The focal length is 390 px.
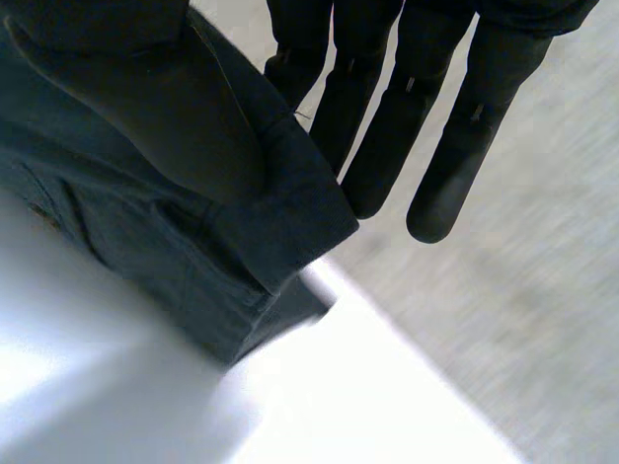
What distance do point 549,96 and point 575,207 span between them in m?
0.140

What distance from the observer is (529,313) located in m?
0.499

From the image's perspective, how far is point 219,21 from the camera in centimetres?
62.0

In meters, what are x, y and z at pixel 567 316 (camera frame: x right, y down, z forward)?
(0.323, 0.106, 0.484)

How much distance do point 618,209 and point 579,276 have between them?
9.0 cm

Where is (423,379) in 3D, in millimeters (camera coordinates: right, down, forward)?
(145, 188, 496)

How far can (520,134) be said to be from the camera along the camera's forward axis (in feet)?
1.587

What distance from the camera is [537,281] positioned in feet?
1.616

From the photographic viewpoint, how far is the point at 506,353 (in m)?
0.513

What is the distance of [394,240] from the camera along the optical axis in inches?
21.73

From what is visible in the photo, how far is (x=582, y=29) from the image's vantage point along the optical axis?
451 mm

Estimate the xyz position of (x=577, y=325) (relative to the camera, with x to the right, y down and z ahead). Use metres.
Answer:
(0.333, 0.116, 0.481)

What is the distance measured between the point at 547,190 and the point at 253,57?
461 millimetres

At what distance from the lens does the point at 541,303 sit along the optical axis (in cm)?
49.3

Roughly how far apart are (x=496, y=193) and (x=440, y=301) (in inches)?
6.34

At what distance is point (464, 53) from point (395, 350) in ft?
1.290

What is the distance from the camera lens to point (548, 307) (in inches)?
19.32

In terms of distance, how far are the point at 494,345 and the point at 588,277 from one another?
0.142 meters
